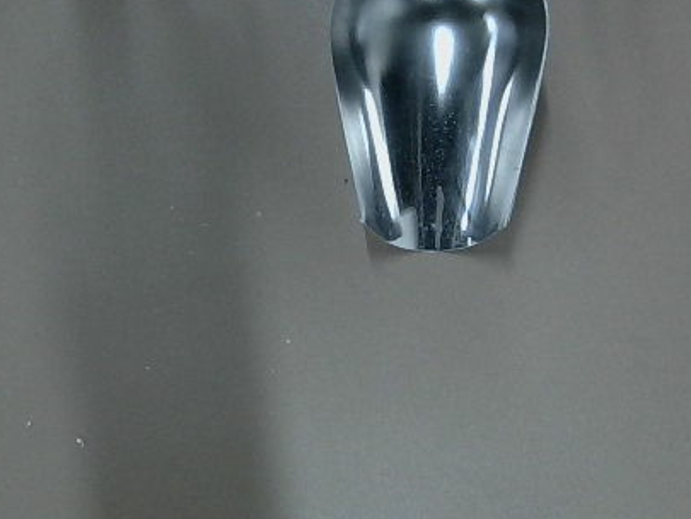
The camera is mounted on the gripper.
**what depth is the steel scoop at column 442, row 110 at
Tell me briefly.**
It's roughly 14.0 inches from the lens.

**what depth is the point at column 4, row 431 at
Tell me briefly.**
It's roughly 15.6 inches from the lens.

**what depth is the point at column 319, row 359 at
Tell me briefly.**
It's roughly 15.2 inches from the lens.

